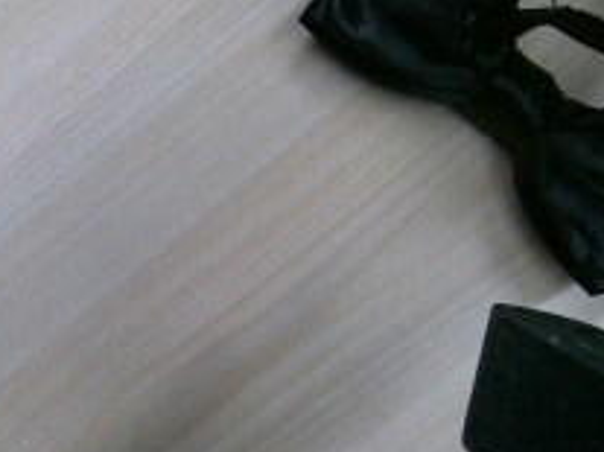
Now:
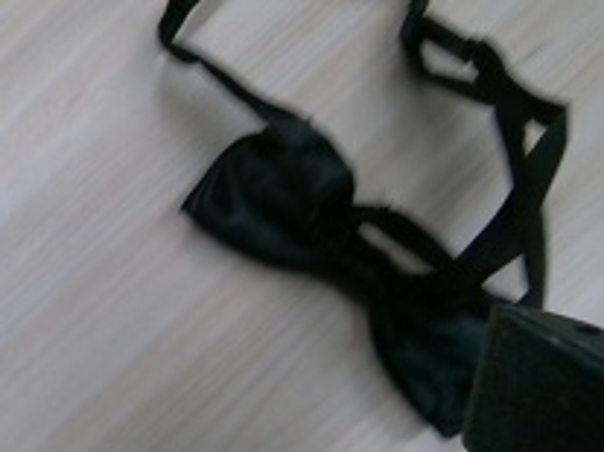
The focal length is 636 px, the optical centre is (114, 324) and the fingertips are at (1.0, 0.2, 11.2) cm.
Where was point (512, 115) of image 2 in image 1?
out of view
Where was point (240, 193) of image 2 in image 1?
[371, 2]
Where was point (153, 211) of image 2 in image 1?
[265, 24]
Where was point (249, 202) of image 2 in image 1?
[381, 12]
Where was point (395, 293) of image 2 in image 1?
[554, 124]
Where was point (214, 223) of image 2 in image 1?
[340, 34]
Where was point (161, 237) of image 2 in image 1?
[274, 54]
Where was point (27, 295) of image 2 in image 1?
[114, 117]
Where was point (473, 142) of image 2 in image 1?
out of view
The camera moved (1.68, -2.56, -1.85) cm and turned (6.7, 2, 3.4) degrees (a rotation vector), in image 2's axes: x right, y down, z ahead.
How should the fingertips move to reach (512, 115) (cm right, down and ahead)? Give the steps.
Same point in image 1: out of view, so can't triangulate
Depth ≈ 15.9 cm
Right of the camera ≈ 10.1 cm
Down from the camera ≈ -5.3 cm
From the fingertips = (right, down, depth) - fingertips = (10.1, -5.3, 15.9) - (1.0, 0.2, 11.2) = (9.1, -5.5, 4.7) cm
Between the fingers? no
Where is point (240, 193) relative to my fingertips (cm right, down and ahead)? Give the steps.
Same point in image 1: (371, 2)
Lens distortion: small
With the camera's turn undone = (371, 2) rotated by (-6.7, -2, -3.4) degrees = (317, 81)
Parallax in y = 81 - 193 = -112 px
Pixels from centre = 81 - 324 = -243 px
Depth = (focal length · move down - pixels from centre · move ahead) / parallax = (636 · (-2.56) - (-243) · (-1.85)) / (-112) = (-1628.16 - 449.55) / (-112) = -2077.71 / (-112) = 18.6 cm
Right of the camera = (x - centre x) · depth / focal length = (240 - 114) · 18.6 / 636 = 3.7 cm
Down from the camera = (y - centre y) · depth / focal length = (193 - 324) · 18.6 / 636 = -3.8 cm
From the fingertips = (right, down, depth) - fingertips = (3.7, -3.8, 18.6) - (1.0, 0.2, 11.2) = (2.7, -4.0, 7.4) cm
Between the fingers? no
